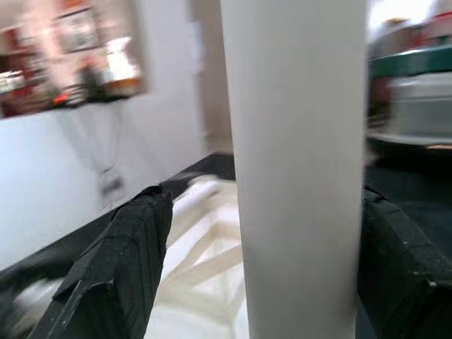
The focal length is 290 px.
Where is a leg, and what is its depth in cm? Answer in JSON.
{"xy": [296, 170], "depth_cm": 6.6}
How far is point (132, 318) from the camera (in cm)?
6.5
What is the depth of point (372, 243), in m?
0.074
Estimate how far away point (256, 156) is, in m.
0.071
